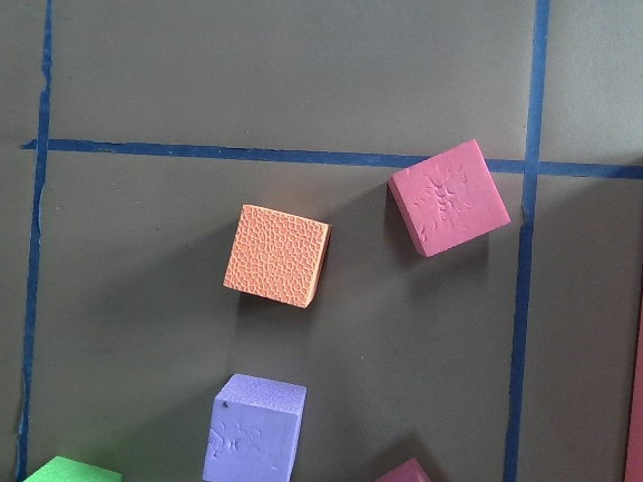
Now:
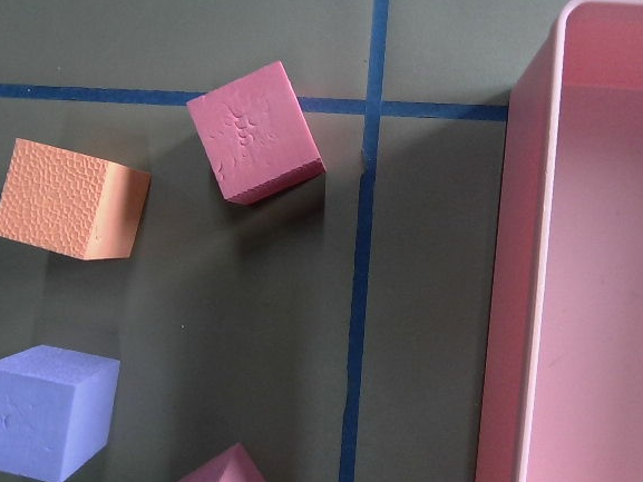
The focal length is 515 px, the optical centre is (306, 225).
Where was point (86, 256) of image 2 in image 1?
[306, 304]
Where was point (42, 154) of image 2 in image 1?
[267, 218]
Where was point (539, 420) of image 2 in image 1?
out of view
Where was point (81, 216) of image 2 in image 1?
[302, 271]
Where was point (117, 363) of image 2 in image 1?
[305, 389]
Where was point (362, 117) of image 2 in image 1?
[521, 176]
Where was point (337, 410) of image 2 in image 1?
[500, 429]
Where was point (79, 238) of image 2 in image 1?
[301, 290]
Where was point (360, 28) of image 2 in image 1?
[519, 98]
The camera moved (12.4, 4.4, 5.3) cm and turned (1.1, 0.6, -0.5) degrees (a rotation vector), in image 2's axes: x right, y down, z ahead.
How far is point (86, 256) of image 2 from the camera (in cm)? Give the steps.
In image 1: (306, 304)
Lens distortion: small
Corrected for the turn = (306, 304) rotated by (-1.1, -0.6, 0.5) degrees = (300, 314)
Parallax in x = 300 - 86 = 214 px
Pixels from centre = 300 - 306 = -6 px
Depth = (focal length * move right - pixels from centre * move ahead) / parallax = (515 * 12.4 - (-6) * 5.3) / 214 = (6386 - (-31.8)) / 214 = 6417.8 / 214 = 30.0 cm
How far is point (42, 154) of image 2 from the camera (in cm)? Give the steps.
In image 1: (267, 218)
Lens distortion: small
Corrected for the turn = (267, 218) rotated by (-1.1, -0.6, 0.5) degrees = (262, 228)
Parallax in x = 262 - 42 = 220 px
Pixels from centre = 262 - 306 = -44 px
Depth = (focal length * move right - pixels from centre * move ahead) / parallax = (515 * 12.4 - (-44) * 5.3) / 220 = (6386 - (-233.2)) / 220 = 6619.2 / 220 = 30.1 cm
